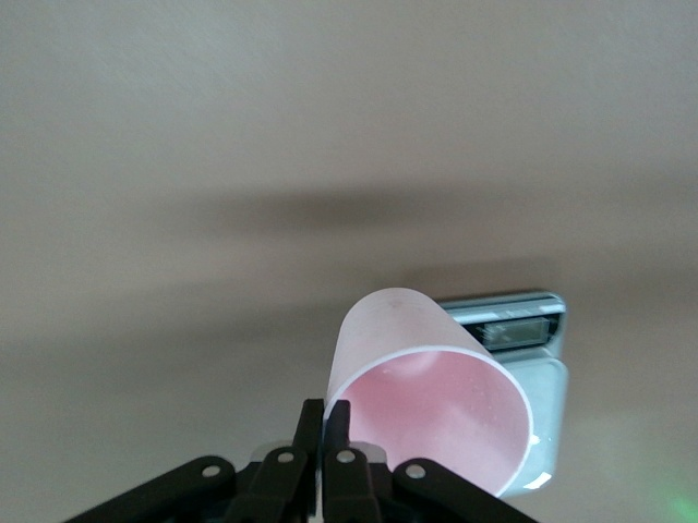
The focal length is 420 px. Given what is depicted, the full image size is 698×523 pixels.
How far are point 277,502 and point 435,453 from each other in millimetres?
102

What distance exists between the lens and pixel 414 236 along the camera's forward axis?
0.327m

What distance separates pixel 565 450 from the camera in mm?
435

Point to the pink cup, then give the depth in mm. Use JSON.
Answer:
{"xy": [436, 403], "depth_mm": 200}

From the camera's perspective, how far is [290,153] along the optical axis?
0.289m

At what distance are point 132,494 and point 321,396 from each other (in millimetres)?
262

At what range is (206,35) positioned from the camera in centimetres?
25.7

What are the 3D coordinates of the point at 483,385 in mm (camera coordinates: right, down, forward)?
(57, 51, 181)

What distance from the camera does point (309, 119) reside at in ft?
0.932

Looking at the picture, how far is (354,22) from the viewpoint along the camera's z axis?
271 millimetres

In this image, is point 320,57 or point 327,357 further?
point 327,357

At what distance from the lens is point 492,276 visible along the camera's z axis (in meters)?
0.352

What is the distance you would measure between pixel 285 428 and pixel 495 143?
0.286m

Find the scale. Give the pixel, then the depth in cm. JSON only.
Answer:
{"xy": [513, 326], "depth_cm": 35.1}

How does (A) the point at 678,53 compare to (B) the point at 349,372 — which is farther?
(A) the point at 678,53

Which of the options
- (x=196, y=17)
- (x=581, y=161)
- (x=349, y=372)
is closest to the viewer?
(x=349, y=372)

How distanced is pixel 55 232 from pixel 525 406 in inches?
11.60

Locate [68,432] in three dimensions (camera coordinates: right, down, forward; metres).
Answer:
(-0.217, 0.127, 0.320)

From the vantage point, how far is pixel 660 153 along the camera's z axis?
0.344 m
